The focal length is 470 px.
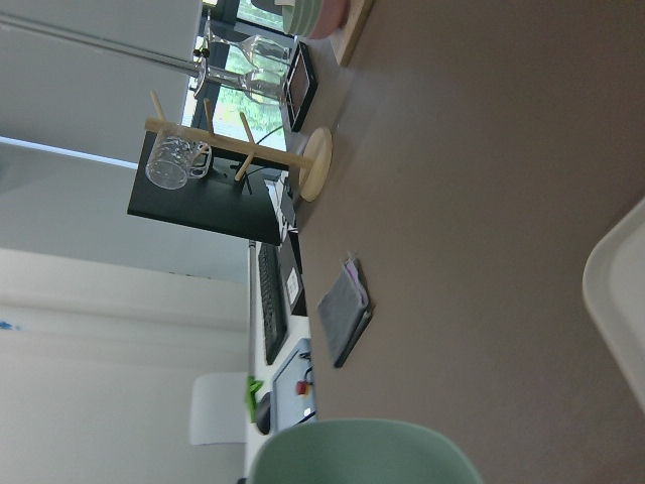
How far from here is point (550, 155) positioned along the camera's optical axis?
40.0cm

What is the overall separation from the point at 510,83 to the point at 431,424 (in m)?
0.352

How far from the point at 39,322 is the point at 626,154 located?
2590mm

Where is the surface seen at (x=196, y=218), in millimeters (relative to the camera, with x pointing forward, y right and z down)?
(933, -253, -53)

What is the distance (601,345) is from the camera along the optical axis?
330 millimetres

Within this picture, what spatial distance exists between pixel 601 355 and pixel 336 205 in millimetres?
548

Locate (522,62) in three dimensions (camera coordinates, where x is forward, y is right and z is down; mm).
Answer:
(452, 192, -176)

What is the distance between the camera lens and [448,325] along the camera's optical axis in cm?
48.9

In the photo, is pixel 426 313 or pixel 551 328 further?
pixel 426 313

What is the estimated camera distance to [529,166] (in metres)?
0.422

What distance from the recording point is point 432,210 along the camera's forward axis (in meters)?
0.552

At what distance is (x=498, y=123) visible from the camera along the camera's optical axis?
470 mm

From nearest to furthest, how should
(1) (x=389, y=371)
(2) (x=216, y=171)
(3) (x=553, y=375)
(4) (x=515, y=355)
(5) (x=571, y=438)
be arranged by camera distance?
(5) (x=571, y=438), (3) (x=553, y=375), (4) (x=515, y=355), (1) (x=389, y=371), (2) (x=216, y=171)

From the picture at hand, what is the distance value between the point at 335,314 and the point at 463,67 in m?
0.387

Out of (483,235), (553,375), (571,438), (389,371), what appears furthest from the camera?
(389,371)

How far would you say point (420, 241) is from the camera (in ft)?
1.847

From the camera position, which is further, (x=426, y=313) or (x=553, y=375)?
(x=426, y=313)

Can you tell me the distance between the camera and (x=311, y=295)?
33.82 inches

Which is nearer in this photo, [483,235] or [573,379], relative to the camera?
[573,379]

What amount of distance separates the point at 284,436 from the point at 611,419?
23.5cm

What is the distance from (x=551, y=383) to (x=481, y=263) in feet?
0.438

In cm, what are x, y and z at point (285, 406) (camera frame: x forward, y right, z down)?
(106.2, -8.5, 36.7)

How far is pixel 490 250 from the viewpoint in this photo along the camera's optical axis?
45.0cm
